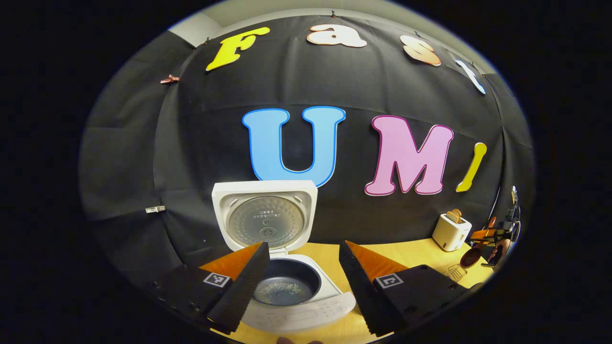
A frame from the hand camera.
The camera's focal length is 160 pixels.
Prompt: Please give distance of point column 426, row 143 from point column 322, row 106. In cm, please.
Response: 38.5 cm

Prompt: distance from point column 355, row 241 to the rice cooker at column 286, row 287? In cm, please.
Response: 36.2 cm

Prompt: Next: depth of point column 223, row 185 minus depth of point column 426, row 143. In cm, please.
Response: -10.1 cm

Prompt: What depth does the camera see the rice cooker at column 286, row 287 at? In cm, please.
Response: 35.1 cm

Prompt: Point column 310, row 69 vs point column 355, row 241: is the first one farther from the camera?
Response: No

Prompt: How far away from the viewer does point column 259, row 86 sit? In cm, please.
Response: 43.2 cm

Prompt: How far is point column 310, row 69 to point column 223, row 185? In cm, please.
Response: 48.2 cm

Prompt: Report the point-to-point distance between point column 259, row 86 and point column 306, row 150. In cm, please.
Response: 31.2 cm

